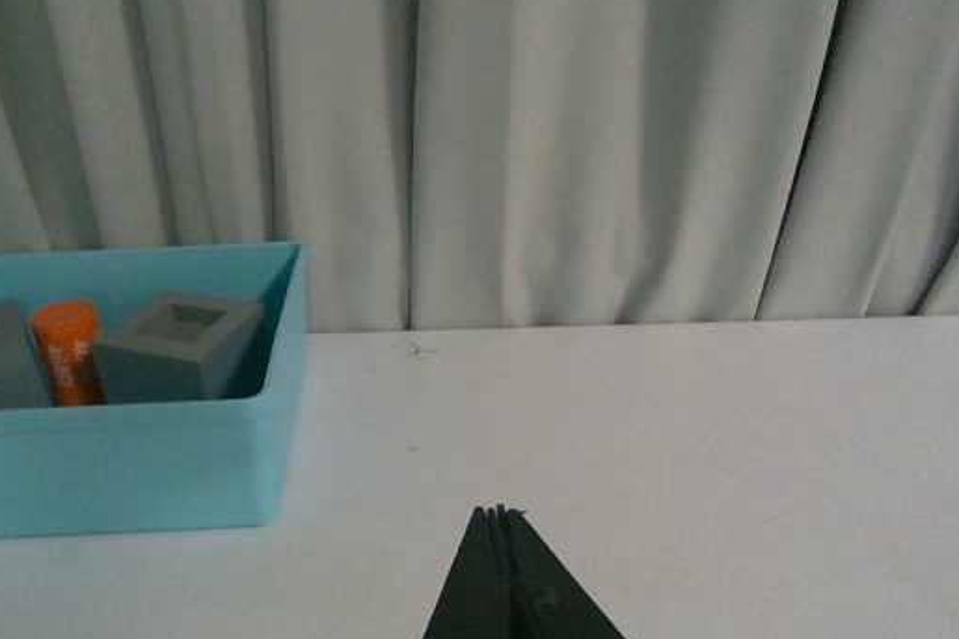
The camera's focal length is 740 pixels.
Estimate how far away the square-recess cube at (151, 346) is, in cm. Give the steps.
Actual size ≈ 11.2 cm
Endpoints: (93, 350), (257, 341)
Apparent size = √((257 − 93)² + (350 − 341)²) = 164 px
Depth = focal length × actual size / apparent size = 740 × 11.2 / 164 = 50.5 cm
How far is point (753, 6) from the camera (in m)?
0.529
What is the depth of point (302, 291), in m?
0.604
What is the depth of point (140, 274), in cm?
61.8
